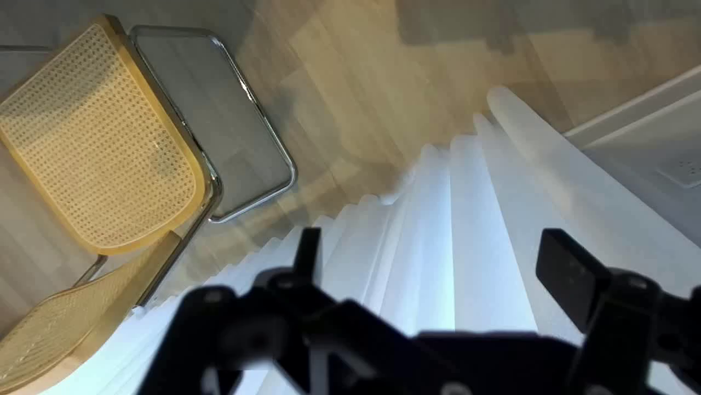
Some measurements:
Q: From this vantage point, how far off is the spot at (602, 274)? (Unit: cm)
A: Maybe 12.5 centimeters.
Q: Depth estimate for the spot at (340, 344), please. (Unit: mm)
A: About 86 millimeters.
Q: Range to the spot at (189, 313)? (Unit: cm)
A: I'd estimate 10.1 centimeters.
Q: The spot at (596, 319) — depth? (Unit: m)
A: About 0.093 meters from the camera.
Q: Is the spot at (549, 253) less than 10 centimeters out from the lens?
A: no
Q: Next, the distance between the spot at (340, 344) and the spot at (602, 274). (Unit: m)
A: Estimated: 0.090 meters.
